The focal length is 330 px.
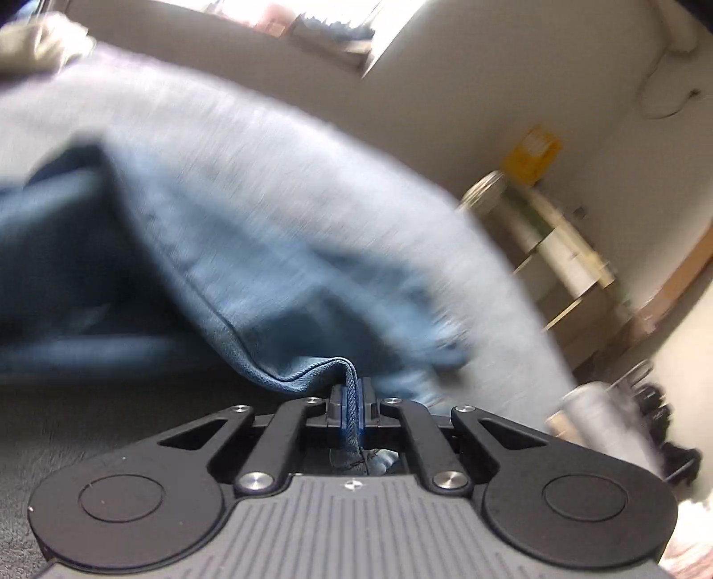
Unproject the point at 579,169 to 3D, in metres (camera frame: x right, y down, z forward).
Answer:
(1.068, -0.654, 1.228)

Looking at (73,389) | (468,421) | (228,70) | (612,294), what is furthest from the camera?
(228,70)

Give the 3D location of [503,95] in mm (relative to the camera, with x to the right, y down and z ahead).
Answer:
(602, -853, 1060)

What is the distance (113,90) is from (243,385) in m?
0.467

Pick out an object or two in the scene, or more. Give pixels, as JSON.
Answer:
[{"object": "jeans", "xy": [250, 267]}]

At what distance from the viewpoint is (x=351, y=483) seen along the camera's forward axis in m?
0.057

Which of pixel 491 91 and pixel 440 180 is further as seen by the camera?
pixel 440 180

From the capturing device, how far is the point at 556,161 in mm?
1206

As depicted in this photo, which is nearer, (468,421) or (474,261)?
(468,421)

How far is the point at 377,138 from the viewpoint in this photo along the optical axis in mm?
1216

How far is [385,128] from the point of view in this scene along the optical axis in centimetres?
119.4

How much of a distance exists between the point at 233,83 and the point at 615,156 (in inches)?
66.69

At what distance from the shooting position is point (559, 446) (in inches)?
2.39

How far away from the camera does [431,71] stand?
1031mm

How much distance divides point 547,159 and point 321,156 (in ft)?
3.632

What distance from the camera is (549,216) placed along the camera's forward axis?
1.010 meters

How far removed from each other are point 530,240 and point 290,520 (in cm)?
123.4

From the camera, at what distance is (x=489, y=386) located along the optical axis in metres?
0.294
